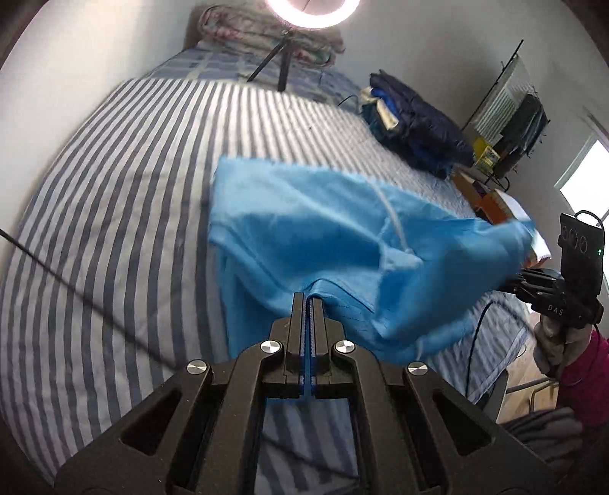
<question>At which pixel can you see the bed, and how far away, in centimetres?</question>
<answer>(114, 190), 20 cm</answer>
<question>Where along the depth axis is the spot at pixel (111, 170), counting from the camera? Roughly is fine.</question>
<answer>around 21 cm</answer>
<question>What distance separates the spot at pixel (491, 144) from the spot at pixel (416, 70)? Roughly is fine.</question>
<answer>around 115 cm</answer>
